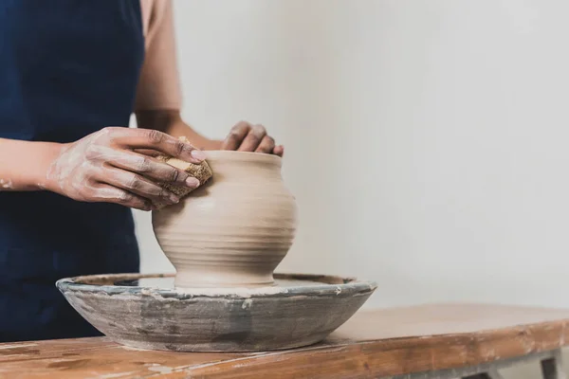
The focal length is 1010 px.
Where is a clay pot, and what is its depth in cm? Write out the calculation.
Position in the image: (229, 225)
Endpoints: (176, 285), (281, 160)
Apparent size = √((281 - 176)² + (285 - 160)²) = 163 px
Real size ≈ 18.5 cm
Depth = focal length × real size / apparent size = 1010 × 18.5 / 163 = 114.6 cm
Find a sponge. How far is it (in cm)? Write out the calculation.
Position in the image: (188, 168)
Endpoints: (155, 205), (204, 160)
Apparent size = √((204 - 155)² + (205 - 160)²) = 67 px
Real size ≈ 7.3 cm
Depth = focal length × real size / apparent size = 1010 × 7.3 / 67 = 110.0 cm
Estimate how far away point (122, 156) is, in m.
1.043
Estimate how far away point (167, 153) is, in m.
1.079
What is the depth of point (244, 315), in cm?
101.6
